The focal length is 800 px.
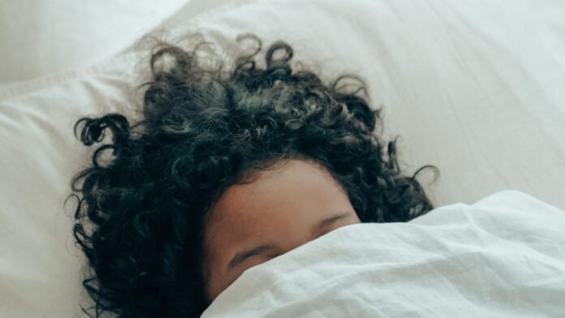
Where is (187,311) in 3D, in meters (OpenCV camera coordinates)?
(-0.11, 0.18, 0.95)

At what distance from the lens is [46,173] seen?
998mm

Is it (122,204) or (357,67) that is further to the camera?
(357,67)

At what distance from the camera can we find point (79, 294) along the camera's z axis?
94 cm

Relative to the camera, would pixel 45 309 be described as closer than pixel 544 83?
Yes

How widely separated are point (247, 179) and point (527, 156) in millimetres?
425

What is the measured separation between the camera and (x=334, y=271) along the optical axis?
804mm

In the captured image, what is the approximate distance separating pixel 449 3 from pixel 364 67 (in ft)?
0.59

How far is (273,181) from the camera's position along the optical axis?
2.98 ft

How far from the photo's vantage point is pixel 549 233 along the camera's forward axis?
868 mm

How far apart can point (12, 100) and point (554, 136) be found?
2.44ft

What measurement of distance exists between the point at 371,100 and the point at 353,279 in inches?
16.0

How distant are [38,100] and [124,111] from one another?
115mm

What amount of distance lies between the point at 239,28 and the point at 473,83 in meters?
0.35

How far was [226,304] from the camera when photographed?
830 millimetres

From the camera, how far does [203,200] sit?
3.10ft

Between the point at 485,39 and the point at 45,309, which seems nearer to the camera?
the point at 45,309

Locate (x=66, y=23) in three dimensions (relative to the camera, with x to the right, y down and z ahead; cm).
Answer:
(-31, -20, 116)

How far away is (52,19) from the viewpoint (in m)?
1.14

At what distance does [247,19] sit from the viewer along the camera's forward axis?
1174 millimetres

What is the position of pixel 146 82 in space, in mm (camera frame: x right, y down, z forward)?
(-187, -105, 1093)
